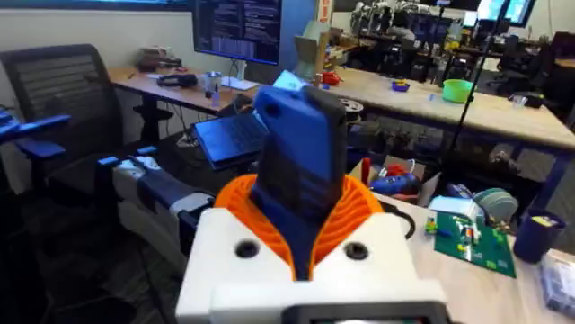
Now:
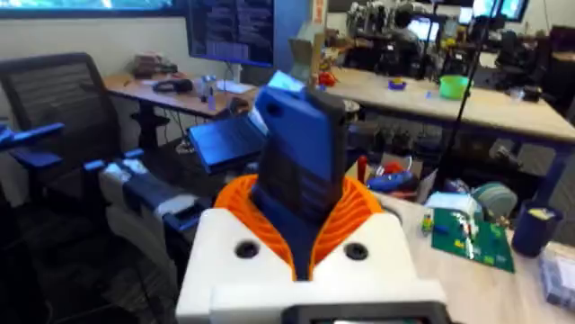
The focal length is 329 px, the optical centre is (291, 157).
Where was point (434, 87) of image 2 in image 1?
[437, 90]
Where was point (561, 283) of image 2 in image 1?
[561, 289]
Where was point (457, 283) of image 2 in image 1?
[459, 287]
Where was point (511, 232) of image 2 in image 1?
[513, 238]
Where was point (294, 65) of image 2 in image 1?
[299, 63]
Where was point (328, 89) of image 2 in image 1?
[331, 88]
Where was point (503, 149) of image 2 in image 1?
[503, 154]
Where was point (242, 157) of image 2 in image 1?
[247, 155]
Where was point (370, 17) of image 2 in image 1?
[375, 17]
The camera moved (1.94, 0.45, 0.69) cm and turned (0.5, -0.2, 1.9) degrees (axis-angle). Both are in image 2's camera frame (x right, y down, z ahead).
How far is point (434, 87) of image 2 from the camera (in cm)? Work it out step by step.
In image 1: (437, 90)
Lens distortion: small
With the camera's turn undone = (437, 90) rotated by (-0.5, 0.2, -1.9) degrees = (436, 88)
Parallax in x = 436 - 434 = 2 px, too small to triangulate
Depth by eye ≈ 257.9 cm
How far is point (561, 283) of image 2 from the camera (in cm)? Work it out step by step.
In image 1: (561, 289)
Lens distortion: small
With the camera's turn undone = (561, 289) rotated by (-0.5, 0.2, -1.9) degrees = (568, 284)
Parallax in x = 568 - 561 = 7 px, too small to triangulate
Depth by eye ≈ 59.3 cm
